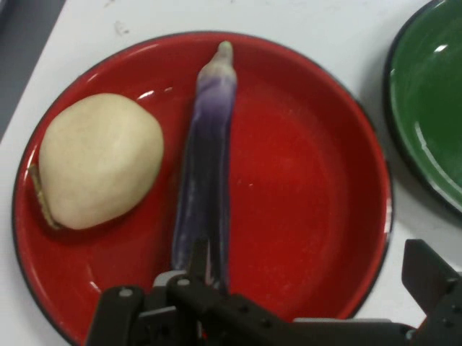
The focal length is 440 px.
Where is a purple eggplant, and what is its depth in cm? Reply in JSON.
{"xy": [206, 174], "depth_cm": 27.7}
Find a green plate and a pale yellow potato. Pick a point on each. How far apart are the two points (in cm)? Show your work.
Green plate: pixel (433, 94), depth ≈ 33.2 cm
Pale yellow potato: pixel (97, 162), depth ≈ 25.7 cm
Difference in the image plane ≈ 23.7 cm
Depth difference = 33.2 - 25.7 = 7.5 cm
Distance = √(difference in the image plane² + depth difference²) = √(23.7² + 7.5²) = 24.9 cm
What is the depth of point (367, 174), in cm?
28.6
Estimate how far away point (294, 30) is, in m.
0.36
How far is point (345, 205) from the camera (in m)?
0.30
